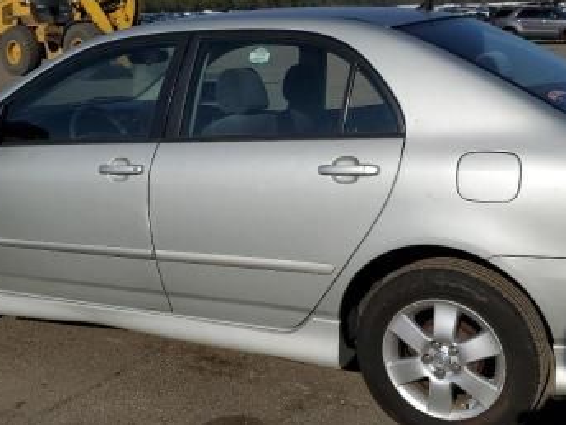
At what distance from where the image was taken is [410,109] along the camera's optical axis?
326 centimetres

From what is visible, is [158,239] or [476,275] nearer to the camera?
[476,275]

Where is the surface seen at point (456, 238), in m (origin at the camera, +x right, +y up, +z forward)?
(0.61, -0.09, 3.11)

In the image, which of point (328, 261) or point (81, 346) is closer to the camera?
point (328, 261)

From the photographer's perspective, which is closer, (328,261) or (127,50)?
(328,261)

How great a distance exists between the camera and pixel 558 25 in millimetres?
34131

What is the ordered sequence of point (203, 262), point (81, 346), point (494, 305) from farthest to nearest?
point (81, 346), point (203, 262), point (494, 305)

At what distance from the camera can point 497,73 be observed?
3.33 metres

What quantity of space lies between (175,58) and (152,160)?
0.48 metres

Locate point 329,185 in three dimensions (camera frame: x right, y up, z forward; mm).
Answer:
(175, 102, 3327)

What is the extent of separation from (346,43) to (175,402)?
165 centimetres

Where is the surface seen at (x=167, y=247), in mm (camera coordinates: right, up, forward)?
(-485, -147, 3732)

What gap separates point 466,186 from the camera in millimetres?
3093

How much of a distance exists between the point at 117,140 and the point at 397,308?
145cm

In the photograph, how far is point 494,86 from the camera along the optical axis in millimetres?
3201

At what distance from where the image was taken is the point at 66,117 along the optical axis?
425 centimetres

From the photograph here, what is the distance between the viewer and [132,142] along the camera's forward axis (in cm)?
384

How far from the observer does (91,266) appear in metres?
3.98

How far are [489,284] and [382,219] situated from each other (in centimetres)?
44

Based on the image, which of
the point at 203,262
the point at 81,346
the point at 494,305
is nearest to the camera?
the point at 494,305

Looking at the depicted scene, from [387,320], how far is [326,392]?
677mm

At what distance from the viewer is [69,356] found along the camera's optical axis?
14.2 feet

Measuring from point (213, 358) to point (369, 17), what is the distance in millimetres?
1747
